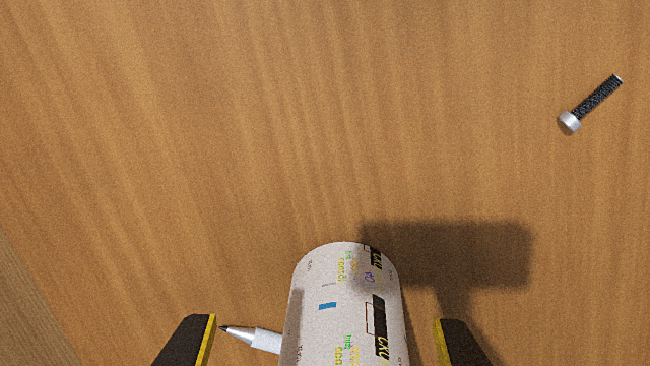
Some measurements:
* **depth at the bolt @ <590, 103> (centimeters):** 20.3
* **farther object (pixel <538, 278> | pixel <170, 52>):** pixel <538, 278>
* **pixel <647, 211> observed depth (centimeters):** 23.2
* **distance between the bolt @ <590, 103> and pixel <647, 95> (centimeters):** 2.5
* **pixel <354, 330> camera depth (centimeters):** 19.1
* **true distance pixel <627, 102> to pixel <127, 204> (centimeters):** 22.3
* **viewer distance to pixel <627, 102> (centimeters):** 20.9
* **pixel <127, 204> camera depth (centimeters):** 24.4
